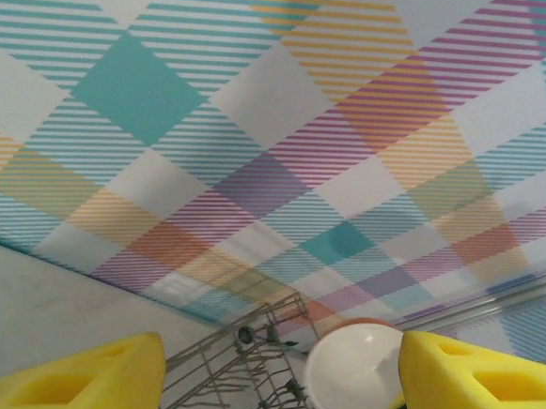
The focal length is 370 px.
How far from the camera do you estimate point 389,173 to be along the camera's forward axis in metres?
0.45

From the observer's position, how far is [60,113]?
35.1 centimetres

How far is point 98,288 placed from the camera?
1.794 ft

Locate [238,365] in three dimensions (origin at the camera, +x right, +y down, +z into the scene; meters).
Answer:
(-0.065, 0.302, 0.684)

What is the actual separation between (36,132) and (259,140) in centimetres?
22.2

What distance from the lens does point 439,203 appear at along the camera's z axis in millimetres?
498

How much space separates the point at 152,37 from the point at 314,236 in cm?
34.1

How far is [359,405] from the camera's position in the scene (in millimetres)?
361

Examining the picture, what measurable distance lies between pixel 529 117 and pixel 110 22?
1.385 feet

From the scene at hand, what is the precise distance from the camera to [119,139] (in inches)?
14.98

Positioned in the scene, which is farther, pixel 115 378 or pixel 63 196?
pixel 63 196

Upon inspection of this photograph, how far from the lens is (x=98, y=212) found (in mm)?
463

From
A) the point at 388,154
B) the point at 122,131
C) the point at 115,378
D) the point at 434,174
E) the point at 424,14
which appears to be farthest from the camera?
the point at 434,174

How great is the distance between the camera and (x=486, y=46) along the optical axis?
1.078 feet

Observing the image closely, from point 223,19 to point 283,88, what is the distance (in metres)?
0.08

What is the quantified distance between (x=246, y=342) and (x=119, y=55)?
0.55 metres

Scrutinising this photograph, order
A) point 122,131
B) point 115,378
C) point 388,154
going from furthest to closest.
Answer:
point 388,154 > point 122,131 > point 115,378

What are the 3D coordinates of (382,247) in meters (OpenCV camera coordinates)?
(0.171, 0.067, 0.574)

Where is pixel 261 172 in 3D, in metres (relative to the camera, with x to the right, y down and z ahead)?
(-0.013, -0.038, 0.432)

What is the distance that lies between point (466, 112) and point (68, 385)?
41.8cm

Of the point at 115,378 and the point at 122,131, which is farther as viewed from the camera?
the point at 122,131

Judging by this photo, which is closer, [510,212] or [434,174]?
[434,174]

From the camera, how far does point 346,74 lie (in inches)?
13.44
